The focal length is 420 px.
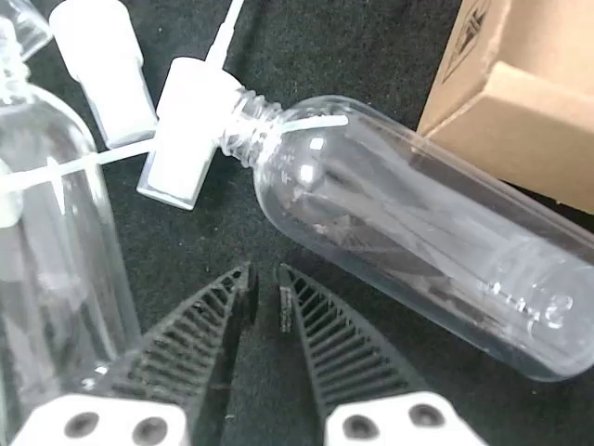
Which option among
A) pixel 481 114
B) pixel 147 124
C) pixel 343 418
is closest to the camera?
pixel 343 418

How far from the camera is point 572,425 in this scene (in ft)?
0.46

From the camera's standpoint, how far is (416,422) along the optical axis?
78 mm

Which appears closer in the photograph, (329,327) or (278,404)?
(329,327)

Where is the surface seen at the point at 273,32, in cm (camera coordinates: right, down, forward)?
(-0.6, -6.4, 14.5)

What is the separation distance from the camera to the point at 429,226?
0.12m

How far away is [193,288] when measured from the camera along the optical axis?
142mm

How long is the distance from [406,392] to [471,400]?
2.78 inches

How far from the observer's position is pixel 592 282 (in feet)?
0.36

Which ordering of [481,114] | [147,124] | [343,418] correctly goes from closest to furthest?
[343,418] → [481,114] → [147,124]

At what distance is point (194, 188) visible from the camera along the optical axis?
132 millimetres

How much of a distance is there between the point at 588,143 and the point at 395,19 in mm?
77

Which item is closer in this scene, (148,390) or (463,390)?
(148,390)

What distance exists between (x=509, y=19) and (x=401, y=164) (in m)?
0.04

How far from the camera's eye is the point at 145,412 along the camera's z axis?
0.08 meters

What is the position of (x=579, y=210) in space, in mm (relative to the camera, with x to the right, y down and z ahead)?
(101, -3, 147)

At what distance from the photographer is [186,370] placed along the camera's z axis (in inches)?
3.63

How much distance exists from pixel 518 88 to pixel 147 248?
0.12m

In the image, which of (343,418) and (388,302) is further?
(388,302)

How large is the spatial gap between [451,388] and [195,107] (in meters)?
0.12

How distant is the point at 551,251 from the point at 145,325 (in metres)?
0.12

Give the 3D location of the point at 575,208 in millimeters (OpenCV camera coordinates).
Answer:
(98, -4, 146)

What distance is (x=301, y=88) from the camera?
0.14 m
